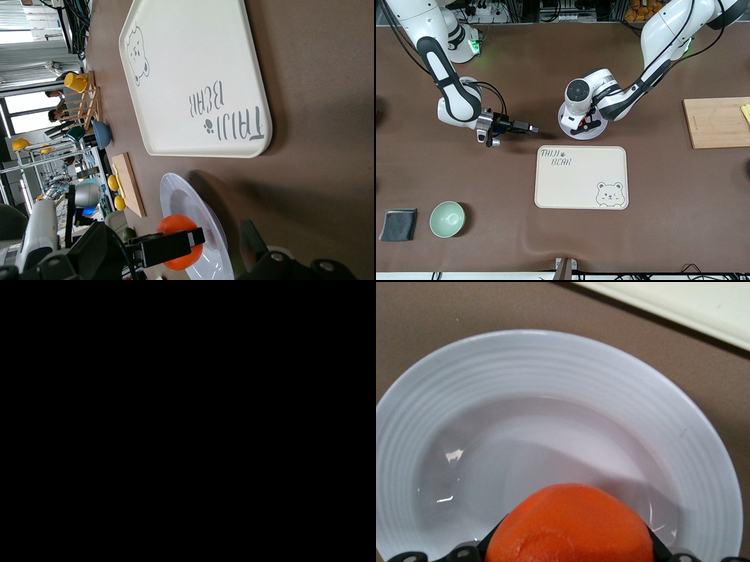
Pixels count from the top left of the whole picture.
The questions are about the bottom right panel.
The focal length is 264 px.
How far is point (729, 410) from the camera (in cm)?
14.7
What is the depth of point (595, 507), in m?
0.113
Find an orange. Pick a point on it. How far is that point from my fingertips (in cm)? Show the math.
Where the fingertips would meet: pixel (576, 534), depth ≈ 16.4 cm
Orange: pixel (570, 537), depth ≈ 9.7 cm
Ahead = object depth - fingertip depth = 9.7 - 16.4 = -6.7 cm
Right of the fingertips ≈ 0.2 cm
Down from the fingertips ≈ -2.4 cm
Straight-line distance = sqrt(ahead^2 + right^2 + down^2) = sqrt((-6.7)^2 + 0.2^2 + (-2.4)^2) = 7.1 cm
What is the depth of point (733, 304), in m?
0.129
